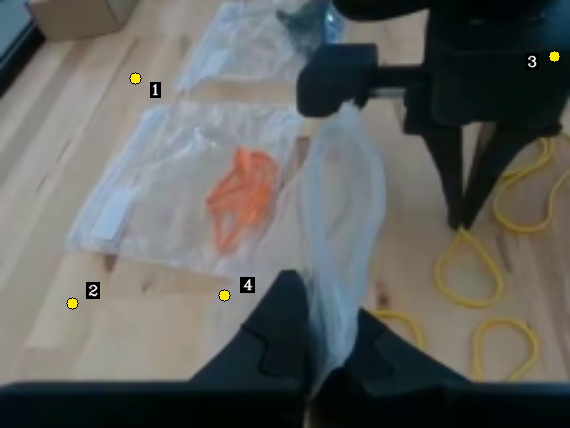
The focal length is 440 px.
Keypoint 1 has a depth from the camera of 451 mm.
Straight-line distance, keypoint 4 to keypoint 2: 108 mm.
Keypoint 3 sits 164 mm from the camera.
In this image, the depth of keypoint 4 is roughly 274 mm.
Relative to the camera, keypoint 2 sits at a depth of 290 mm.
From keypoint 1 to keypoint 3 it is 393 mm.
